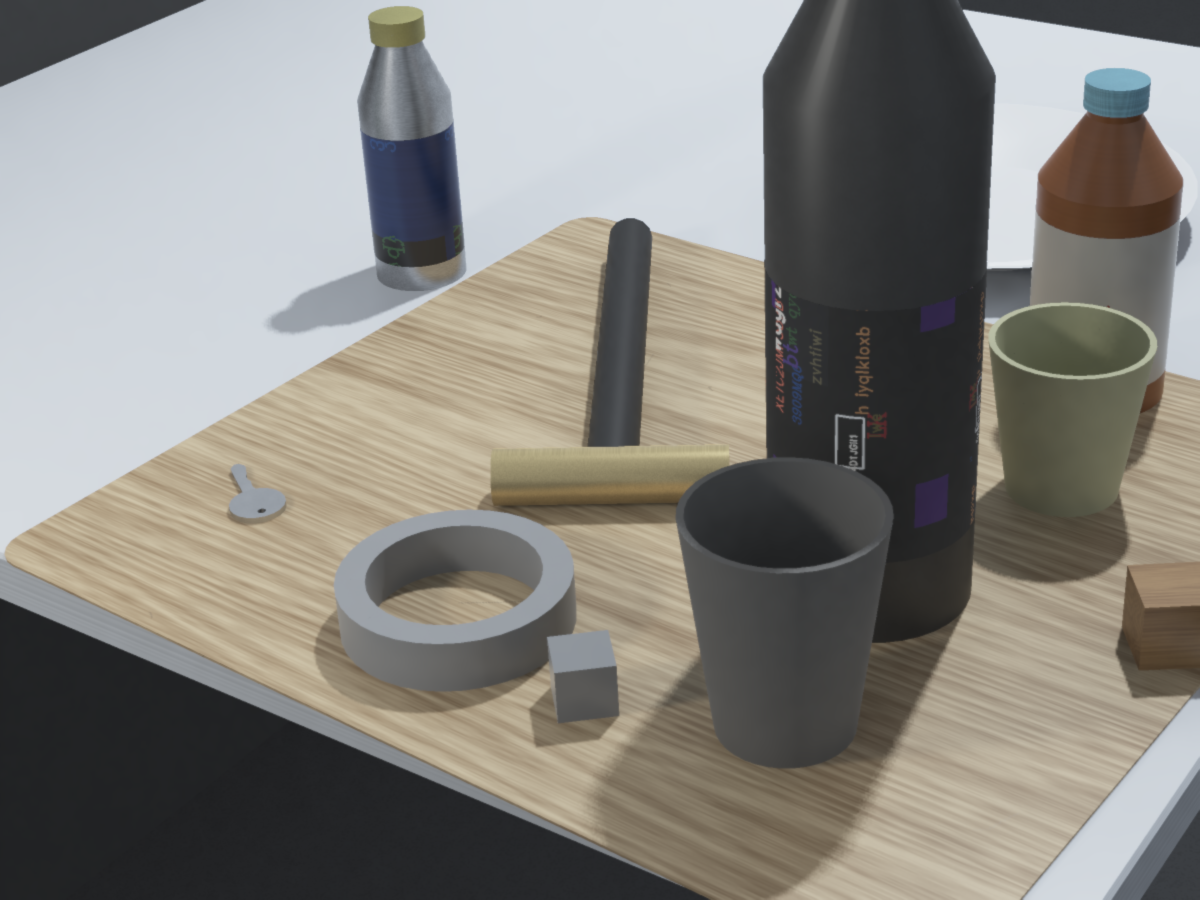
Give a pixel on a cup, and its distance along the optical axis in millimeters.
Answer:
(790, 619), 770 millimeters

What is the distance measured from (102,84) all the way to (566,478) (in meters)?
0.696

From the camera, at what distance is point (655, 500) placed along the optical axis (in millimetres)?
979

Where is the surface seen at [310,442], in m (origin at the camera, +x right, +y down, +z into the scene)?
(-0.144, -0.004, 1.053)

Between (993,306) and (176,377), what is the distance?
0.440m

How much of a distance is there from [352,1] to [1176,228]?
835mm

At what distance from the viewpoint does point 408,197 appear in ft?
3.836

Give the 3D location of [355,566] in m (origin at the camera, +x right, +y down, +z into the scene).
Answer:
(-0.105, 0.050, 0.910)

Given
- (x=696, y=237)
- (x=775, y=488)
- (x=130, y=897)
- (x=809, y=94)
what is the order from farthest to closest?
1. (x=130, y=897)
2. (x=696, y=237)
3. (x=775, y=488)
4. (x=809, y=94)

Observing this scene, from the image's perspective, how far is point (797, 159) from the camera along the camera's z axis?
790 mm

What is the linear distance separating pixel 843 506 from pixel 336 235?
0.538 meters

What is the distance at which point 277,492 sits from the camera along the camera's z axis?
1.007 m

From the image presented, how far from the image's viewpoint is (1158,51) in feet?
4.817

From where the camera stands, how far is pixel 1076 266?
0.999 metres

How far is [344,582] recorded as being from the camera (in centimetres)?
90.0

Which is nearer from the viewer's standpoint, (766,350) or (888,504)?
(888,504)

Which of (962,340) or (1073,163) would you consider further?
(1073,163)

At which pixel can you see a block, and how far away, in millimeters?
[583,676], 838 millimeters

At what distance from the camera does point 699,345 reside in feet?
3.681
